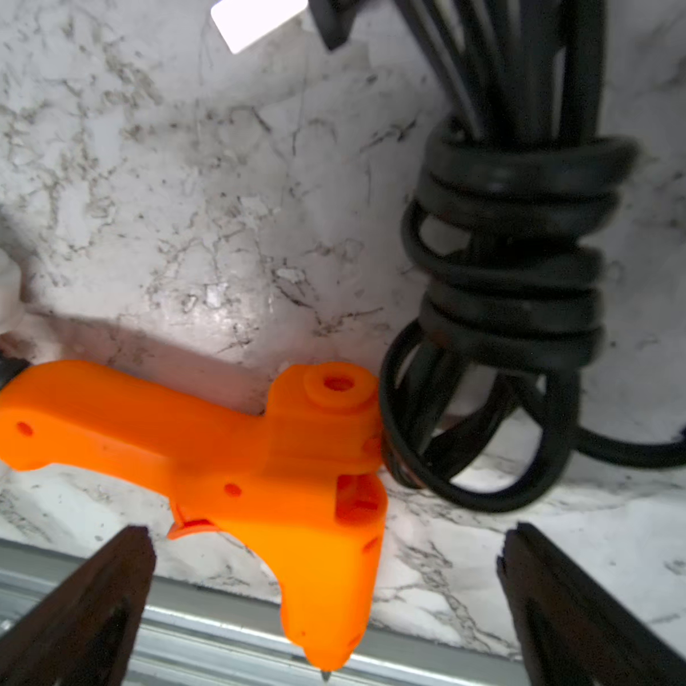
Query: gripper to the orange hot melt glue gun seen at 274,479 move?? left right up down fwd back
Tell me briefly.
Result: Should be 1.4 centimeters to the left, 1.3 centimeters up and 0.9 centimeters forward.
